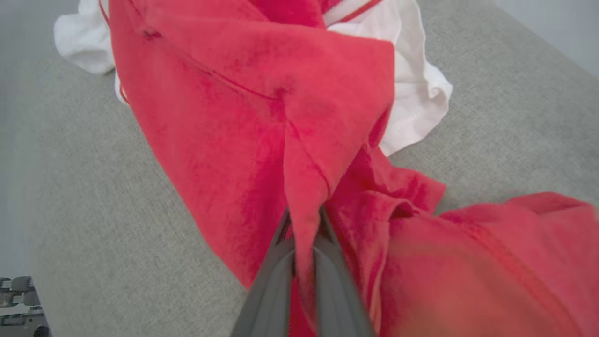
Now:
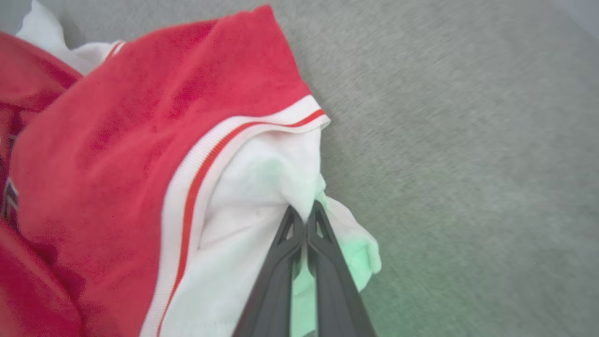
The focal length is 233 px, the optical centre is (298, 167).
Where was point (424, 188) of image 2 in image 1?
[500, 144]
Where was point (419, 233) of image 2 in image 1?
[504, 178]
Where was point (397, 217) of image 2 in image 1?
[483, 166]
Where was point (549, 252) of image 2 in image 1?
out of view
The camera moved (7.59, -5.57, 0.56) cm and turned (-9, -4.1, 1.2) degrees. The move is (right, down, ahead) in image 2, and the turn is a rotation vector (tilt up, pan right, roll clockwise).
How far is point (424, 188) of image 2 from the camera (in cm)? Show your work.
In image 1: (500, 144)
Lens distortion: small
Corrected for the turn = (500, 144) rotated by (9, 4.1, -1.2) degrees = (537, 98)
Parallax in x = 537 - 424 = 113 px
Pixels from centre = 537 - 298 = 239 px
Depth = (focal length * move right - pixels from centre * move ahead) / parallax = (233 * 7.59 - 239 * 0.56) / 113 = (1768.47 - 133.84) / 113 = 1634.63 / 113 = 14.5 cm
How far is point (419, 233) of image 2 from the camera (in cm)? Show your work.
In image 1: (504, 178)
Lens distortion: small
Corrected for the turn = (504, 178) rotated by (9, 4.1, -1.2) degrees = (537, 136)
Parallax in x = 537 - 419 = 118 px
Pixels from centre = 537 - 298 = 239 px
Depth = (focal length * move right - pixels from centre * move ahead) / parallax = (233 * 7.59 - 239 * 0.56) / 118 = (1768.47 - 133.84) / 118 = 1634.63 / 118 = 13.9 cm
